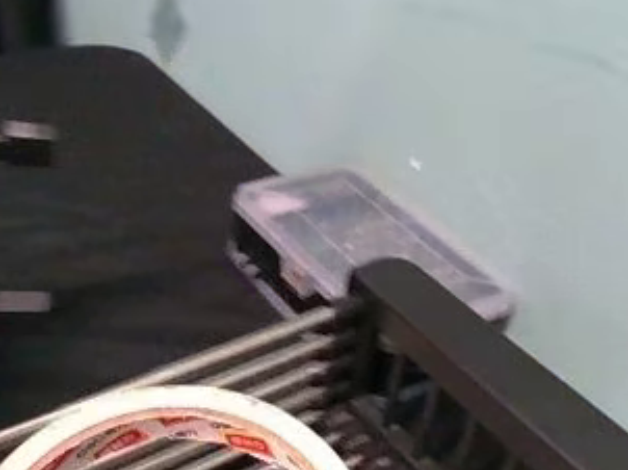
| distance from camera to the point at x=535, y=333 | 430 mm |
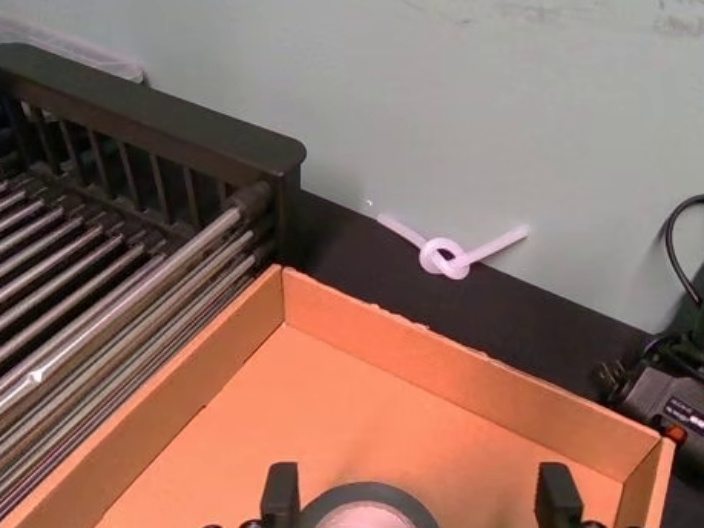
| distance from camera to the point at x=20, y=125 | 384 mm |
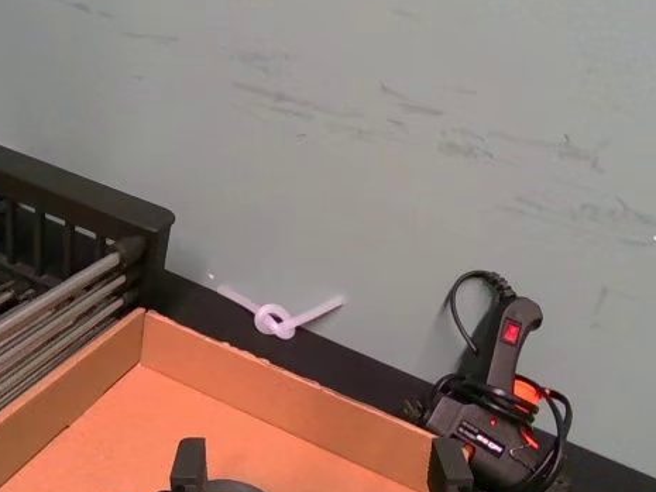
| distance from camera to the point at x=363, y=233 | 377 mm |
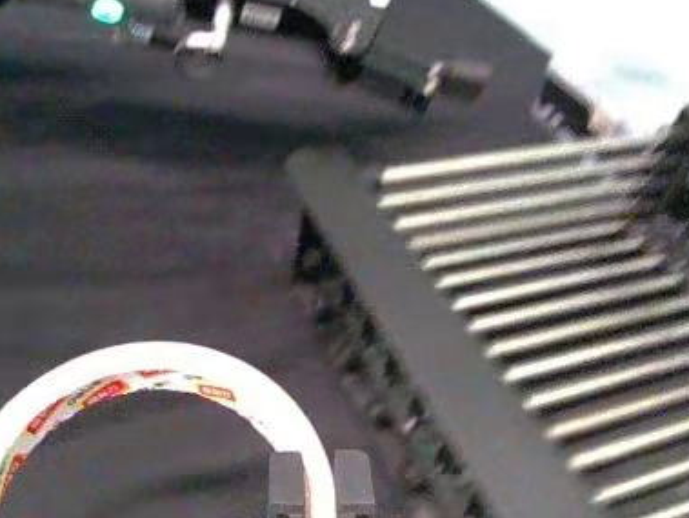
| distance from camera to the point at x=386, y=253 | 270 mm |
